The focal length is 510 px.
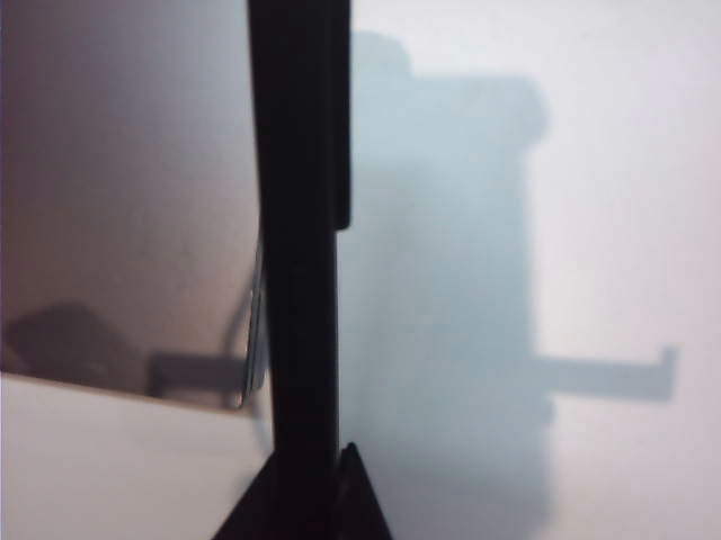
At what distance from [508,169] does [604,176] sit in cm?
3.3

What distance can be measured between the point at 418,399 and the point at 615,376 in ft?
0.232

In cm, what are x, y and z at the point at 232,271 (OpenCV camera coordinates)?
(-4.9, 0.1, 18.7)

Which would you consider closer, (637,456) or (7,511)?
(637,456)

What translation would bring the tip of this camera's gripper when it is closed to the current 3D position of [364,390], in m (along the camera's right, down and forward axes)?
(0.008, 0.011, 0.103)

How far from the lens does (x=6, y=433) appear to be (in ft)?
0.746

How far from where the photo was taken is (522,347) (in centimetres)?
18.8

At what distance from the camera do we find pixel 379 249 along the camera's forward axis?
0.195 m

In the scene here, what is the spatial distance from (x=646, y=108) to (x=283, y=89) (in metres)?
0.158

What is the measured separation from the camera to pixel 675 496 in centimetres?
18.0

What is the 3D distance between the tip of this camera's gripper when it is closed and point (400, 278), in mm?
106

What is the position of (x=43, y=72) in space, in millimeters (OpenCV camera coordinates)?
(-125, -76, 198)

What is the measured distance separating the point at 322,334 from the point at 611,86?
156mm

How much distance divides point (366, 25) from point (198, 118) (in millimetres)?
72

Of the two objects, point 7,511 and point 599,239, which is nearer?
point 599,239

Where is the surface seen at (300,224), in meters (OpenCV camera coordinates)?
(-0.010, -0.006, 0.074)

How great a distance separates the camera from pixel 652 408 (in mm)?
181

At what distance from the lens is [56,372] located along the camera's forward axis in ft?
0.661

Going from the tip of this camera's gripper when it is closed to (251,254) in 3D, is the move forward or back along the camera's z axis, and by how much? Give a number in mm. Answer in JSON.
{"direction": "forward", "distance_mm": 90}

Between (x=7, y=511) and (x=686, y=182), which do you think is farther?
(x=7, y=511)

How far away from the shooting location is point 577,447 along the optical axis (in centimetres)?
18.6

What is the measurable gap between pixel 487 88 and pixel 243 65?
0.088 meters

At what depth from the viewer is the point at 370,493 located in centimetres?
8.4

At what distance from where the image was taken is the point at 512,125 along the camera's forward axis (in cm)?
18.6

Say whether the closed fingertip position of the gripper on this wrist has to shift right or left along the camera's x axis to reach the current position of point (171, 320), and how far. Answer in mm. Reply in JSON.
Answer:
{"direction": "left", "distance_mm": 64}
